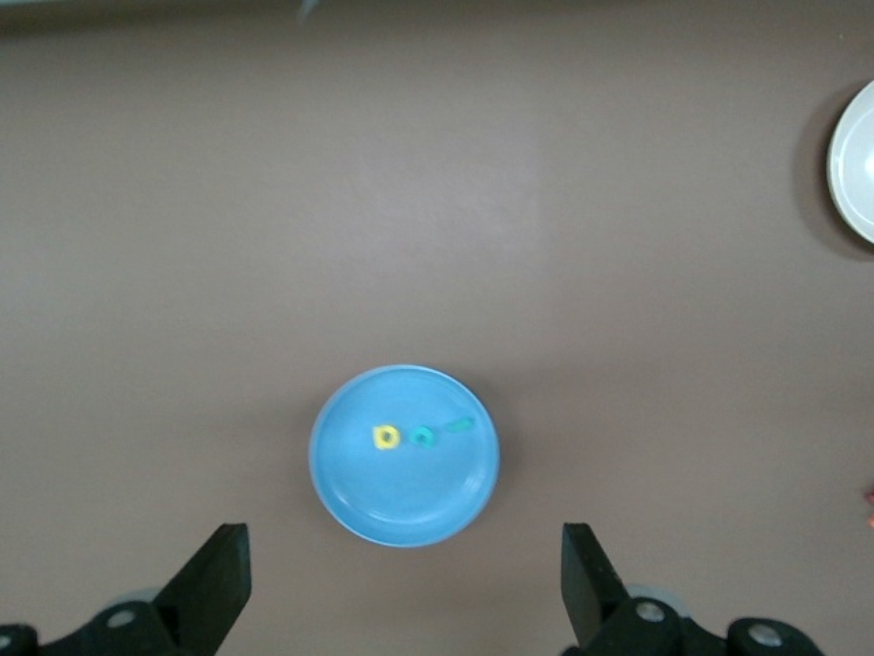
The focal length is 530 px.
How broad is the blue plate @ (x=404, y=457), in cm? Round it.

approximately 20 cm

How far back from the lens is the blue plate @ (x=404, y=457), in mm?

approximately 578 mm

